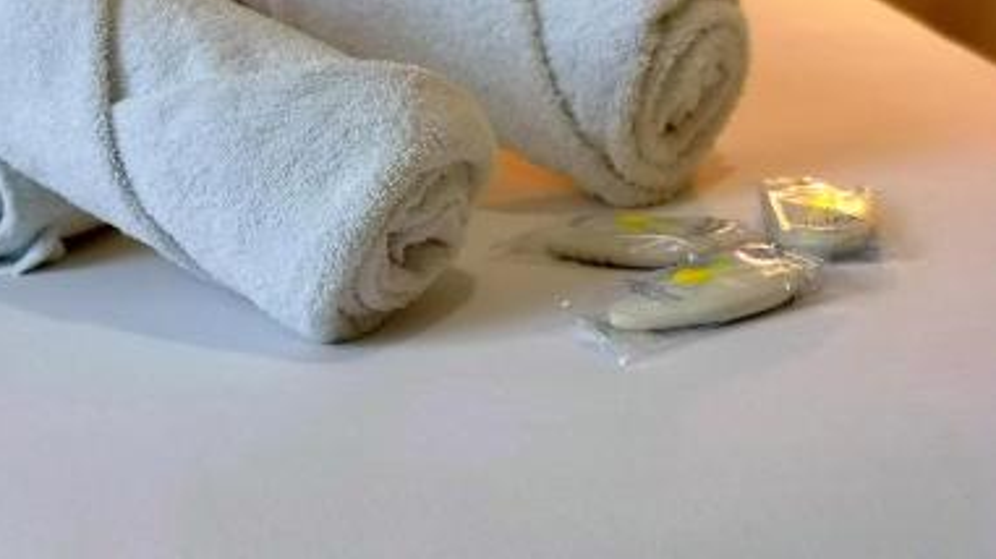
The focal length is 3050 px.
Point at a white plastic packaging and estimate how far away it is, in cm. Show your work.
Pixel: (696, 299)
Edges: (579, 333), (819, 259)
Apparent size = √((819 - 579)² + (333 - 259)²) = 251 px
Real size ≈ 9.3 cm
Distance from the camera = focal length · real size / apparent size = 3050 · 9.3 / 251 = 113.0 cm
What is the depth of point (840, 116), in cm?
133.4
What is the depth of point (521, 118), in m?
1.239
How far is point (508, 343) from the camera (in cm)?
111.8
